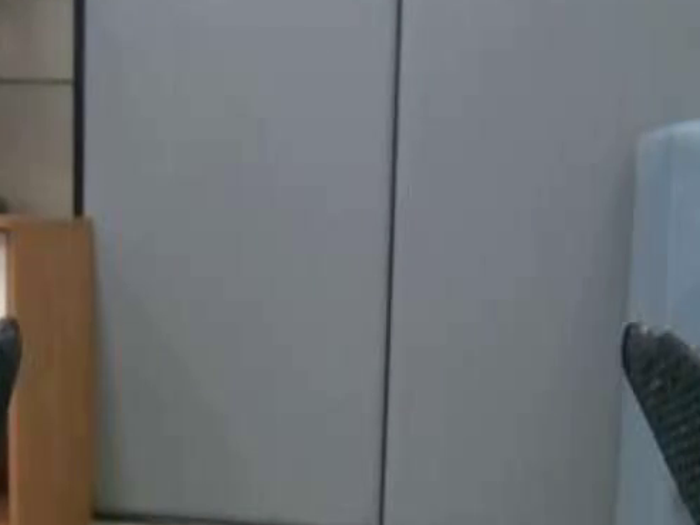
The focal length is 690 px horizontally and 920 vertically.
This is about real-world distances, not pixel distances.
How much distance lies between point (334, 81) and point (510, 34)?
0.952 feet

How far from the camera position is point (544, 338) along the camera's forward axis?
4.016 ft

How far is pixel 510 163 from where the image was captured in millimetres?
1198

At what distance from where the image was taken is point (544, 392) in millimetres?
1233

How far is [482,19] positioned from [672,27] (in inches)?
11.50

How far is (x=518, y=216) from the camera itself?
1206mm

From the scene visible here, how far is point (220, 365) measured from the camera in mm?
1244

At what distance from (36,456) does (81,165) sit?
417 mm

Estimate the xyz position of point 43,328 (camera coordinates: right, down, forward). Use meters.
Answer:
(-0.480, 0.076, 1.018)

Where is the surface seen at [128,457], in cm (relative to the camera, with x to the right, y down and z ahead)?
(-42.7, 28.0, 126.5)

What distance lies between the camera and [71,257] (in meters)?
1.116

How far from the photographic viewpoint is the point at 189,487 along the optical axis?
126.8 centimetres

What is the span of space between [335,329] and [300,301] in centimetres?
7.4

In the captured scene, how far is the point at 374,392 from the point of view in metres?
1.241

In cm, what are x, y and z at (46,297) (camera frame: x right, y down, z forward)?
(-47.7, 4.0, 102.4)

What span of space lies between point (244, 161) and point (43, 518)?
1.844 feet

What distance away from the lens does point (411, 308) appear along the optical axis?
122.6 cm

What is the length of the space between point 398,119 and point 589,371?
0.458 metres
